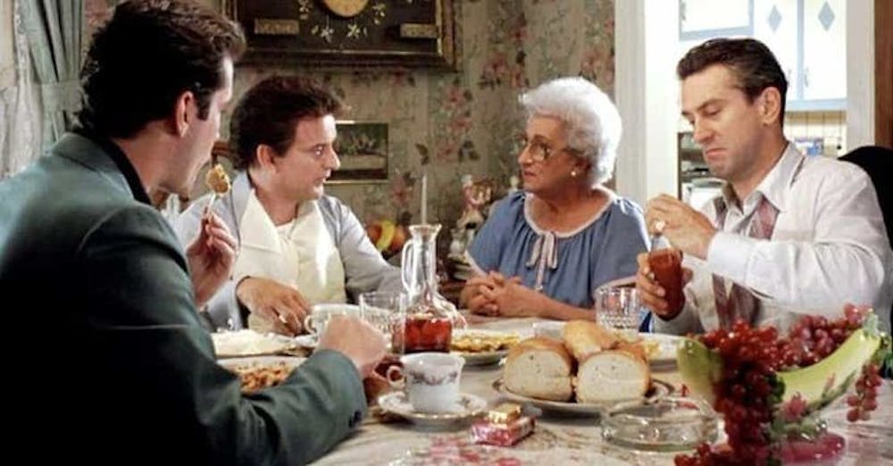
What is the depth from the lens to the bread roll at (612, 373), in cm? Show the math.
Opposite edges: (574, 379), (651, 379)
Physical size across the view ≈ 11.1 cm
Apparent size = 651 - 574 = 77 px
Focal length ≈ 1960 px
Distance = focal length · physical size / apparent size = 1960 · 11.1 / 77 = 282.5 cm
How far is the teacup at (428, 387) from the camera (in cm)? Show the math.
Opposite edges: (400, 361), (465, 361)
Physical size across the view ≈ 9.3 cm
Apparent size = 465 - 400 = 65 px
Distance = focal length · physical size / apparent size = 1960 · 9.3 / 65 = 280.4 cm
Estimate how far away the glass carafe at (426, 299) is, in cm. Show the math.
Opposite edges: (431, 223), (434, 351)
Physical size across the view ≈ 20.6 cm
Apparent size = √((434 - 431)² + (351 - 223)²) = 128 px
Distance = focal length · physical size / apparent size = 1960 · 20.6 / 128 = 315.4 cm
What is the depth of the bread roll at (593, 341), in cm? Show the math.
Opposite edges: (570, 352), (612, 332)
Physical size across the view ≈ 7.0 cm
Apparent size = √((612 - 570)² + (352 - 332)²) = 47 px
Distance = focal length · physical size / apparent size = 1960 · 7.0 / 47 = 291.9 cm
